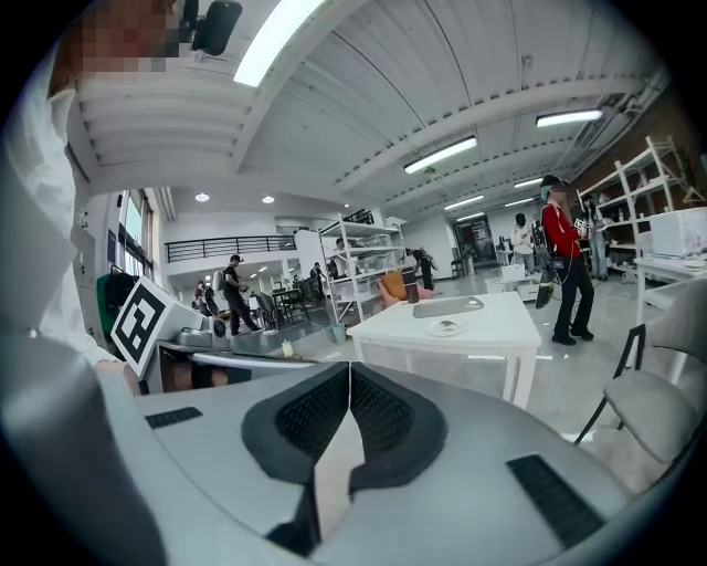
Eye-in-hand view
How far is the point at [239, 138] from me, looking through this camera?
About 1.37 m.
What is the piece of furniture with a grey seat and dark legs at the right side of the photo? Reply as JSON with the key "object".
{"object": "chair"}
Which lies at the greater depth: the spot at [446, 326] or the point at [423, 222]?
The point at [423, 222].
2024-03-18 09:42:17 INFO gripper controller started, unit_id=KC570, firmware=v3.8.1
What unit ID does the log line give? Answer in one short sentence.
The unit ID in the log line is KC570.
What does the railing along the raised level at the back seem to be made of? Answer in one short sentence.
The railing seems to be made of dark metal.
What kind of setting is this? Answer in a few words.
A large indoor workshop or lab
